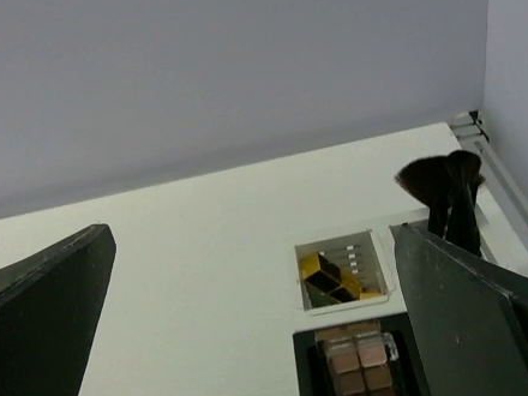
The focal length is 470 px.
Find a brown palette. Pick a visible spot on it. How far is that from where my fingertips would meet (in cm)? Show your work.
Where the fingertips would meet: at (251, 231), depth ≈ 14.9 cm
Brown palette: at (355, 347), depth ≈ 36.5 cm
Forward = object depth - fingertip depth = 36.5 - 14.9 = 21.6 cm
Right of the fingertips ≈ 8.1 cm
Down from the fingertips ≈ 12.1 cm
Total distance = sqrt(forward^2 + right^2 + down^2) = sqrt(21.6^2 + 8.1^2 + 12.1^2) = 26.0 cm
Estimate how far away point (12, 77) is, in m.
0.721
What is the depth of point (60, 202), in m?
0.877
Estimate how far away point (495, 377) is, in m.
0.085
